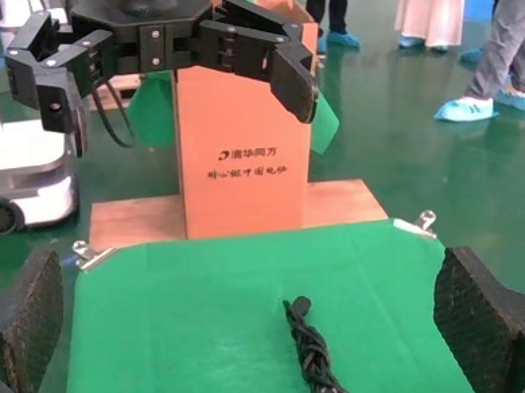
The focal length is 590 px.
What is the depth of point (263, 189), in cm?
186.3
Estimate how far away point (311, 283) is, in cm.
88.1
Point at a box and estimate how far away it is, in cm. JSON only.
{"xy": [241, 137], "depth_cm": 175.3}
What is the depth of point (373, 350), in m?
0.76
